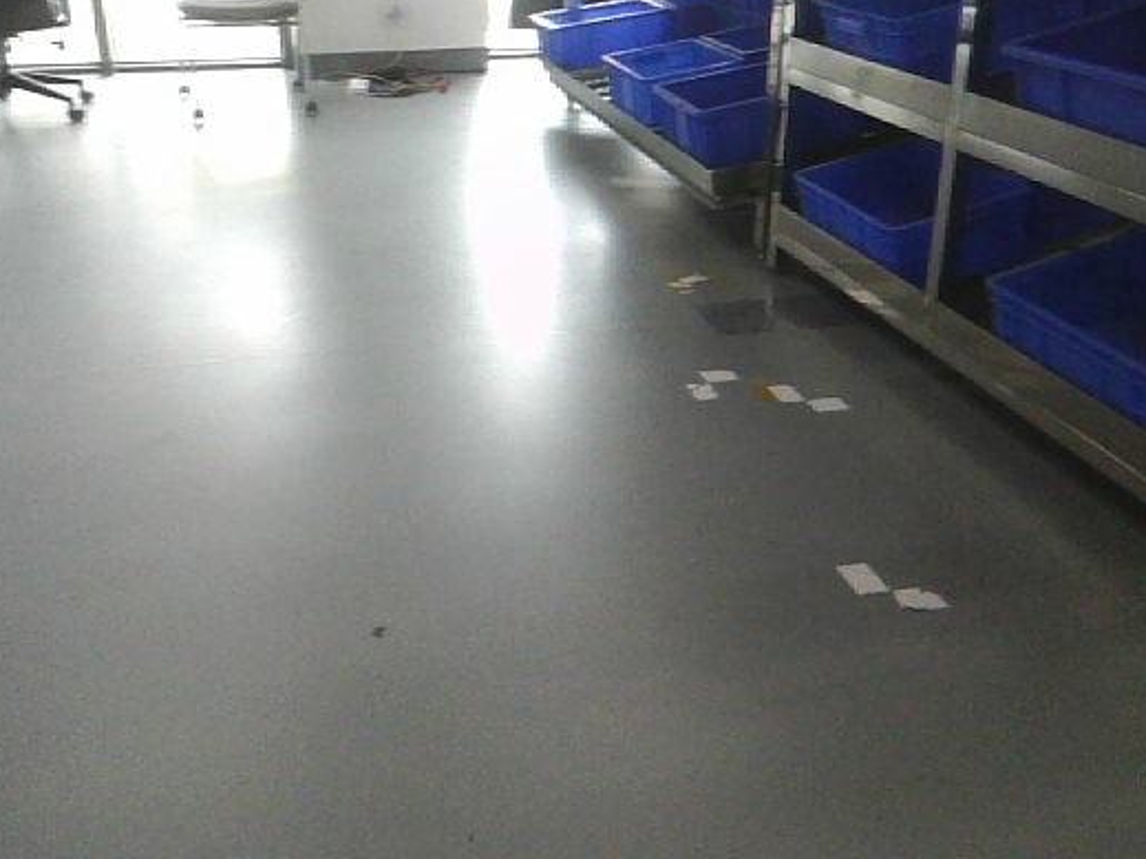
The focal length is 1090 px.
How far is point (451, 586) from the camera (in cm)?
157.8
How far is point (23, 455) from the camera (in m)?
1.945
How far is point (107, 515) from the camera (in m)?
1.754
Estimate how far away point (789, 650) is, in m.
1.451
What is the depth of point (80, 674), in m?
1.407
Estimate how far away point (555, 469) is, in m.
1.896
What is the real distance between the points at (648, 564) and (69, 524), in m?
0.924
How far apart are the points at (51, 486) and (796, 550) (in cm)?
121.4
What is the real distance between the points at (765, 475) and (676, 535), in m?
0.246
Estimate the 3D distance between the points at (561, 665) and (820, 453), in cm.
73.5
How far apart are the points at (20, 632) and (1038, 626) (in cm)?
138.9
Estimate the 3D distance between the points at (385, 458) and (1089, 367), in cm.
114.7
